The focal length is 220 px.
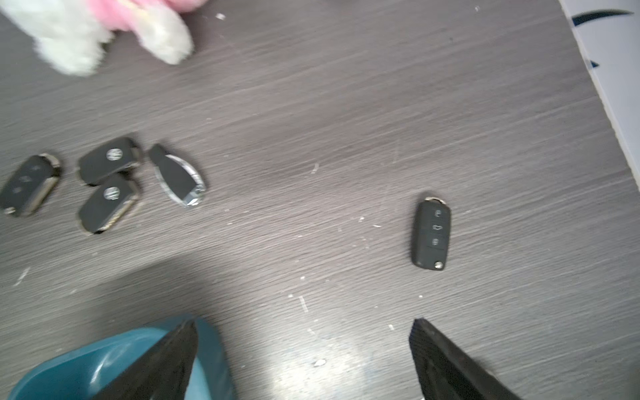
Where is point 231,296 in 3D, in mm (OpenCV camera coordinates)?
(-85, 95, 239)

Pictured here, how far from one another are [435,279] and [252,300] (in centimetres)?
19.4

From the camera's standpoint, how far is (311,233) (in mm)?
243

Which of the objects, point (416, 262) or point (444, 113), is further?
point (444, 113)

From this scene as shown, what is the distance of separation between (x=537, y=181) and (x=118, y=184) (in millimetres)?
449

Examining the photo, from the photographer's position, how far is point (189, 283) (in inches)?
9.55

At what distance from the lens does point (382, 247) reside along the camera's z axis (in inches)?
9.41

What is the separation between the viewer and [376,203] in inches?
9.60

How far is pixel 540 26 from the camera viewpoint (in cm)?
25.9

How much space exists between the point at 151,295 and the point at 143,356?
0.215 metres

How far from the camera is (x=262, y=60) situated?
0.869 feet

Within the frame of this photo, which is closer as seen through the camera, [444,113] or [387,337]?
[387,337]

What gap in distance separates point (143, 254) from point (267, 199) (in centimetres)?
14.8

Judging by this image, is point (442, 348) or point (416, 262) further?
point (416, 262)

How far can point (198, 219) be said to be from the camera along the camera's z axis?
9.83 inches

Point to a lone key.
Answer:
(431, 235)

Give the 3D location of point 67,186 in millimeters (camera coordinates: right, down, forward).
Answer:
(-283, -16, 260)

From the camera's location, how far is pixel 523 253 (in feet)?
0.763
